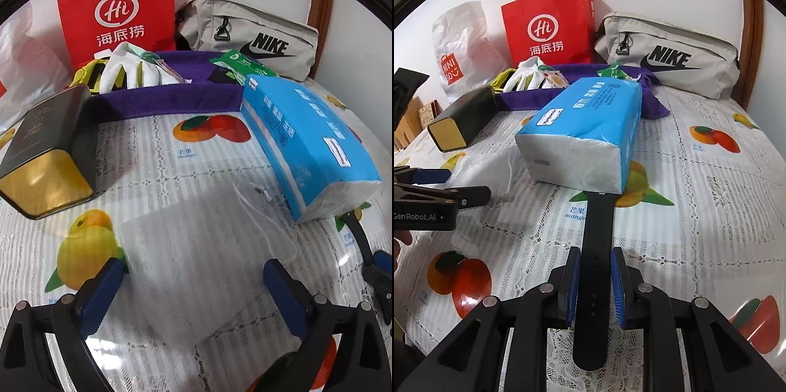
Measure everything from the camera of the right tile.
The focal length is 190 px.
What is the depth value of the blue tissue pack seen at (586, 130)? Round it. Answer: 13 cm
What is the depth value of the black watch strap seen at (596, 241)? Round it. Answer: 13 cm
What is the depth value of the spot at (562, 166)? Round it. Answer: 15 cm
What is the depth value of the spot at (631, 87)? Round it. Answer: 18 cm
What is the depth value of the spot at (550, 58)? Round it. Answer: 39 cm
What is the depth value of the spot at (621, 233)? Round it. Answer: 14 cm
